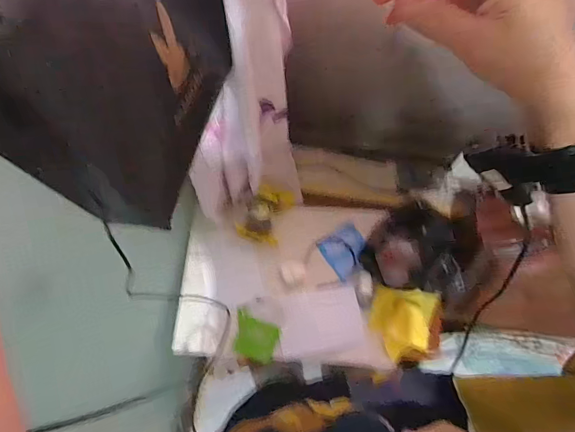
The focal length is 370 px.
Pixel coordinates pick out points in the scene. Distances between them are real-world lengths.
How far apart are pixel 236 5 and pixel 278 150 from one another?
0.464 meters

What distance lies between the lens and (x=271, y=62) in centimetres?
67.2

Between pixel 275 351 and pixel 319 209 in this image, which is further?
pixel 319 209

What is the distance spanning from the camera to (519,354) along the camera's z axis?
0.975 m

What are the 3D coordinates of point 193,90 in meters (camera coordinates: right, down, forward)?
(-0.127, -0.169, 0.498)

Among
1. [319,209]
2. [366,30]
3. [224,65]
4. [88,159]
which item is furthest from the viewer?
[319,209]

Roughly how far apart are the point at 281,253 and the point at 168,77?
0.636m

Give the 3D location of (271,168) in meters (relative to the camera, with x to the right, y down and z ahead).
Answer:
(-0.043, -0.129, 1.008)

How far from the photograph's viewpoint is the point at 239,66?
0.605 m

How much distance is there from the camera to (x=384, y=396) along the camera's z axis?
477 millimetres

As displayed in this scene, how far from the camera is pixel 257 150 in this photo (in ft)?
2.739

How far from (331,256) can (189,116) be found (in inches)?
24.15

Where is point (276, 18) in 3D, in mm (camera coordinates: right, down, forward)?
(-17, -317, 590)

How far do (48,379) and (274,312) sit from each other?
0.502 meters

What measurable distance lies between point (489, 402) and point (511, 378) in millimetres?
30

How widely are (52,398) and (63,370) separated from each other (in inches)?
1.60

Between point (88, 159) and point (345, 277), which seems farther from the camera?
point (345, 277)

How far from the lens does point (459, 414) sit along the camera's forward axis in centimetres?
39.0

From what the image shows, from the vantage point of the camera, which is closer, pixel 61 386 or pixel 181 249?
pixel 61 386

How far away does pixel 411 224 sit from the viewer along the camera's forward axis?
84.0 centimetres

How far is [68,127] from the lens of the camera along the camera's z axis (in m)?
0.428

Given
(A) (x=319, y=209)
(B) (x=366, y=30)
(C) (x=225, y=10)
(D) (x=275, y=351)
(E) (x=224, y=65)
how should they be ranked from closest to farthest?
(C) (x=225, y=10), (E) (x=224, y=65), (B) (x=366, y=30), (D) (x=275, y=351), (A) (x=319, y=209)

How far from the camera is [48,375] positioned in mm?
573
